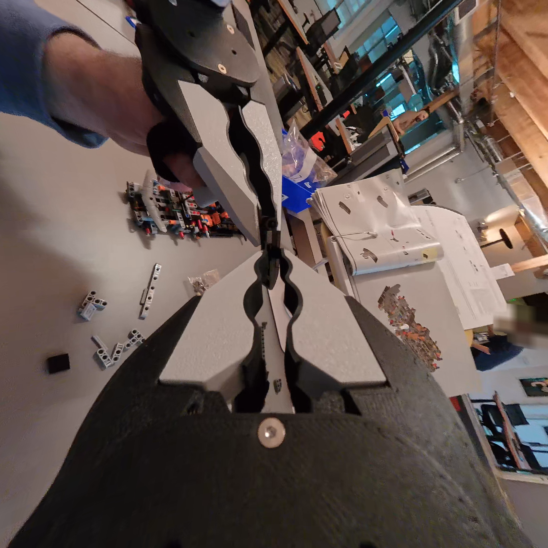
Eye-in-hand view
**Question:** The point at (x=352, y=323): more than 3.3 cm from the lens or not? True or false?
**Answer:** true

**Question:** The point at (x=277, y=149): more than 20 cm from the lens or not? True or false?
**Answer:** false

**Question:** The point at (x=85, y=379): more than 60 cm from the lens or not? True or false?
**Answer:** false

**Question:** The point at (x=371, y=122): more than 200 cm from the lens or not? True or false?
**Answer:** true

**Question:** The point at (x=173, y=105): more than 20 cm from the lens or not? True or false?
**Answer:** false

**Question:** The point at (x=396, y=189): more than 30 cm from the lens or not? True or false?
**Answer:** true

